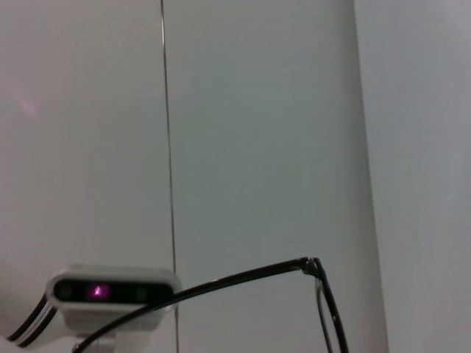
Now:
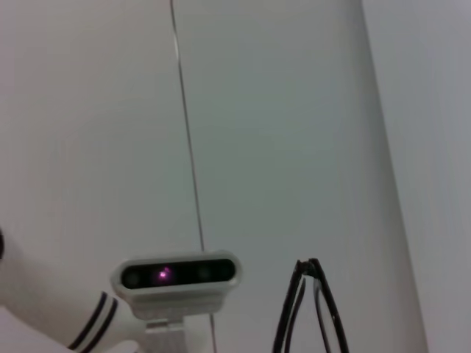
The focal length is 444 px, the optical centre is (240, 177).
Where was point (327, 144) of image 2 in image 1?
[307, 148]
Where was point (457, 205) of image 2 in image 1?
[428, 219]
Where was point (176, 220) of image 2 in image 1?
[147, 213]
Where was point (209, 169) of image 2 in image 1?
[185, 164]
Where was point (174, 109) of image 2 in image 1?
[154, 99]
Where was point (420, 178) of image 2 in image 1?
[395, 189]
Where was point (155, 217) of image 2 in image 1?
[126, 208]
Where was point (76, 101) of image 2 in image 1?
[52, 83]
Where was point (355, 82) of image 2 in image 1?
[339, 89]
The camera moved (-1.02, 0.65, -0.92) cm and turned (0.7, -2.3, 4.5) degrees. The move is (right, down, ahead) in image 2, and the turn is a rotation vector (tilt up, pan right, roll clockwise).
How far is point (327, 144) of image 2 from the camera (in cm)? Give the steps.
In image 1: (307, 148)
Lens distortion: small
Corrected for the turn = (307, 148) rotated by (-0.7, 2.3, -4.5) degrees = (323, 147)
Shift in x = 323 − 327 = -4 px, too small to triangulate
Depth ≈ 82.4 cm
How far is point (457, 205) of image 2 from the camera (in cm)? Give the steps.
In image 1: (428, 219)
Lens distortion: small
Corrected for the turn = (428, 219) rotated by (-0.7, 2.3, -4.5) degrees = (453, 209)
Shift in x = 453 − 457 = -4 px, too small to triangulate
Depth ≈ 69.7 cm
